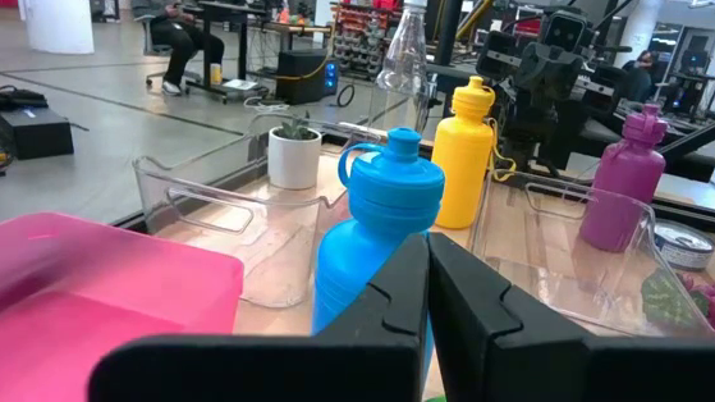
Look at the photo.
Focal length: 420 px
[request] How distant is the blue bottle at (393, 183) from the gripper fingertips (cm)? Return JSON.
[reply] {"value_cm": 7.7}
